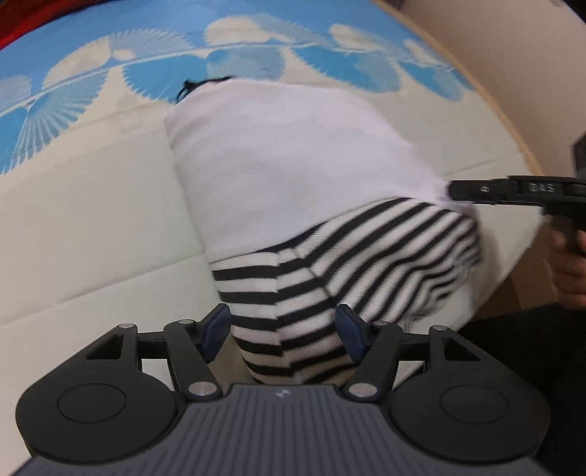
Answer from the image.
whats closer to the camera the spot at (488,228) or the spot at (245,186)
the spot at (245,186)
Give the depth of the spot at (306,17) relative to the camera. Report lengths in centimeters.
52.4 cm
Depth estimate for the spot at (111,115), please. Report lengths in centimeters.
27.0 cm
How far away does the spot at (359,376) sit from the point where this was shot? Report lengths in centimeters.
6.6 cm
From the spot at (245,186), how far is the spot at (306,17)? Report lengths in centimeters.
64.4 cm
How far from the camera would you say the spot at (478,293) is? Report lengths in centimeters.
32.4 cm
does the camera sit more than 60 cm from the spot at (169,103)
no
